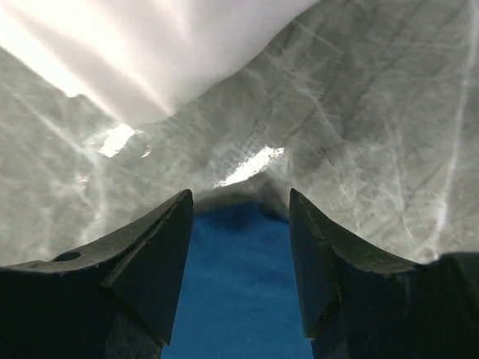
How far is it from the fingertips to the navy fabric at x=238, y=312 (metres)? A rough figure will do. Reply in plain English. Estimated at 0.11 m.
